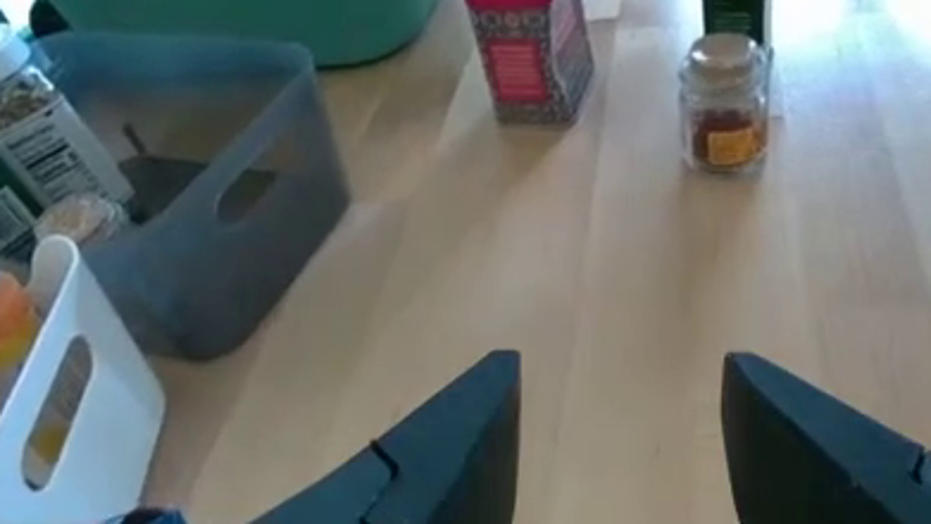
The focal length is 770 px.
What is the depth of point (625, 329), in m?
0.318
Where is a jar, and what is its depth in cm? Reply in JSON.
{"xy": [722, 77], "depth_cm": 33.9}
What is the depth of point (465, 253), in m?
0.365
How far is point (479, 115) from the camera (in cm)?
44.5
